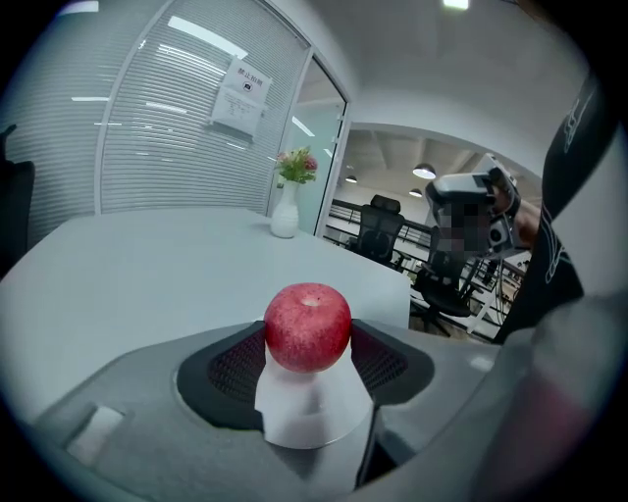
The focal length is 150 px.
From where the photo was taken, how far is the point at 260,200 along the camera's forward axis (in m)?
1.104

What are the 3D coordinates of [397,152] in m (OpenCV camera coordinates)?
(2.525, -2.893, 3.596)

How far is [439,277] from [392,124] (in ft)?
6.221

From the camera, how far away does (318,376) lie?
0.121 metres

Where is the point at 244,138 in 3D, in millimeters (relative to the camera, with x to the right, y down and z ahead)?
(-450, -734, 796)

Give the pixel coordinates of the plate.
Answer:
[308, 417]

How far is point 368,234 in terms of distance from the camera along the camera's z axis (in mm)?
1716

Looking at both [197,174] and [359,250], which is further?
[359,250]

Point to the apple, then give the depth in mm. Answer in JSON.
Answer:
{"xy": [308, 326], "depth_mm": 80}

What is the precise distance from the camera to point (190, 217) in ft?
1.674

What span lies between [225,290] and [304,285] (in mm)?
177

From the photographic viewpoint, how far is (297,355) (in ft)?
0.255

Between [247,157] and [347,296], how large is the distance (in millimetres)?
1069

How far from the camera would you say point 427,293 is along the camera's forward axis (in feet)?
3.384

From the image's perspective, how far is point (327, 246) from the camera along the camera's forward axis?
56.1cm

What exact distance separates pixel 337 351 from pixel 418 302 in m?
1.807

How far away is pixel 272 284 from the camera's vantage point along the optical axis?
25.9 centimetres

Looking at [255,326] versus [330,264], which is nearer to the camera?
[255,326]

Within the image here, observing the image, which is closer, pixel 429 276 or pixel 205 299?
pixel 205 299
